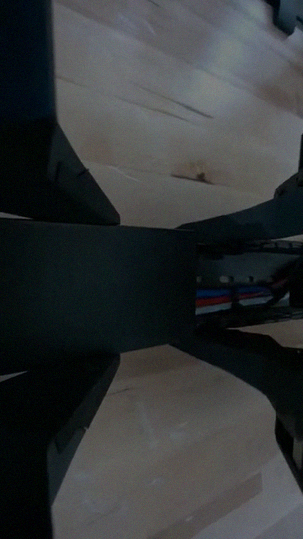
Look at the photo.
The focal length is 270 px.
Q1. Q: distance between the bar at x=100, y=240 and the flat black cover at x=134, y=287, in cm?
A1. 2.2 centimeters.

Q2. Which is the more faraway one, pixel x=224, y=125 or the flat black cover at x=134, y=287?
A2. Pixel x=224, y=125.

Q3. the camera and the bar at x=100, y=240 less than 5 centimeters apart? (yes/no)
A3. No.

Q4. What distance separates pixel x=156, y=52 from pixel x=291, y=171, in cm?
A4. 16.2 centimeters.

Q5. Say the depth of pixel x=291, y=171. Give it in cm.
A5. 26.2 centimeters.

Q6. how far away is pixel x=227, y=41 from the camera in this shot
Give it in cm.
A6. 22.6 centimeters.

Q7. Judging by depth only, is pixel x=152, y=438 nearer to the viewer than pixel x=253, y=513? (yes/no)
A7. Yes.

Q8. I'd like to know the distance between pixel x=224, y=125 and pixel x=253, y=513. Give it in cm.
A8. 30.4 centimeters.

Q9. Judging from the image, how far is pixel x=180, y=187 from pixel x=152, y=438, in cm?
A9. 16.3 centimeters.

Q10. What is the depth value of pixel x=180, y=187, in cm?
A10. 19.1 centimeters.

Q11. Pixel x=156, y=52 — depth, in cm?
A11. 18.6 centimeters.

